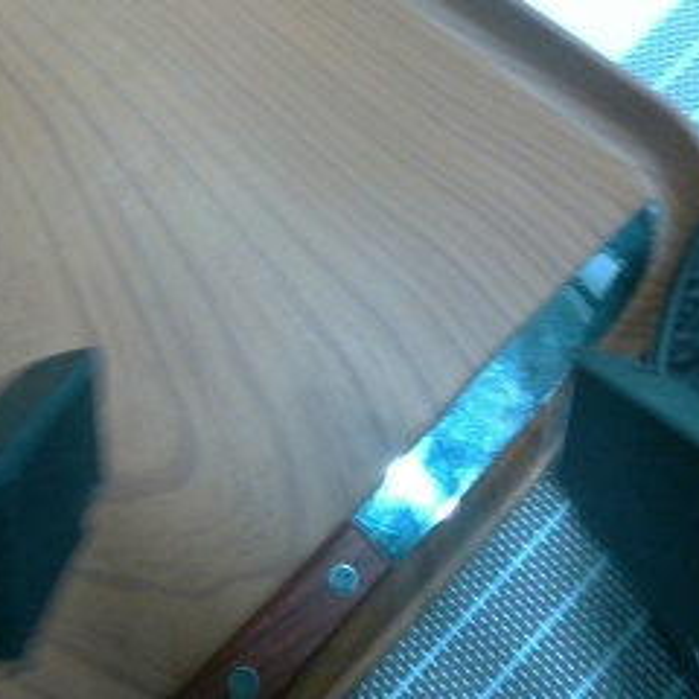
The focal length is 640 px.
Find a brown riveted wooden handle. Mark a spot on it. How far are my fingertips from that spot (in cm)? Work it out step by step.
Where the fingertips would meet: at (319, 385), depth ≈ 11.2 cm
Brown riveted wooden handle: at (272, 648), depth ≈ 13.0 cm
Ahead = object depth - fingertip depth = 13.0 - 11.2 = 1.8 cm
Right of the fingertips ≈ -0.8 cm
Down from the fingertips ≈ 5.5 cm
Total distance = sqrt(ahead^2 + right^2 + down^2) = sqrt(1.8^2 + (-0.8)^2 + 5.5^2) = 5.8 cm
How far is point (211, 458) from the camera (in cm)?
14.3
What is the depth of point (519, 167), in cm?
16.0
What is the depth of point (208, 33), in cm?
17.4
